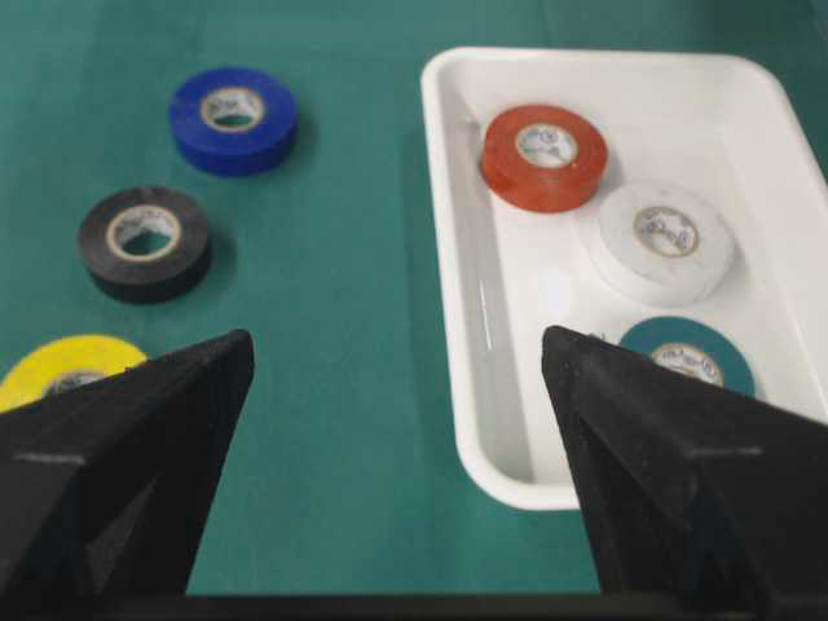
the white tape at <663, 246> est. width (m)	0.073
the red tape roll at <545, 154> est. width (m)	0.069
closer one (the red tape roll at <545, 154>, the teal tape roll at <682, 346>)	teal tape roll
